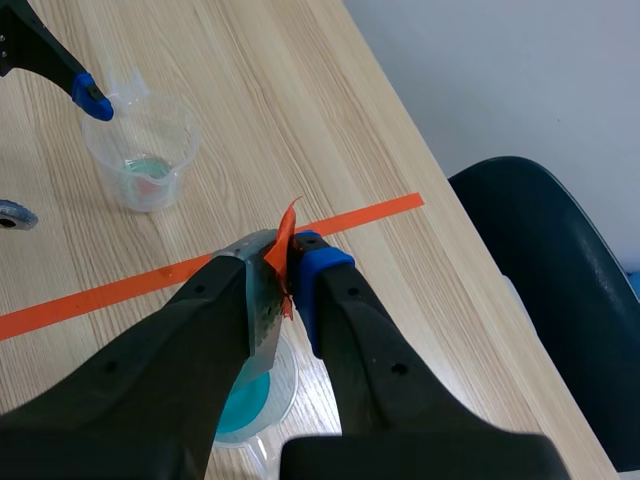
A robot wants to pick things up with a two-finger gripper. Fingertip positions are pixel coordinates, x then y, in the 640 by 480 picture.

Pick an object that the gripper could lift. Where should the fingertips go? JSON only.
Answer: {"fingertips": [[130, 211], [139, 171]]}

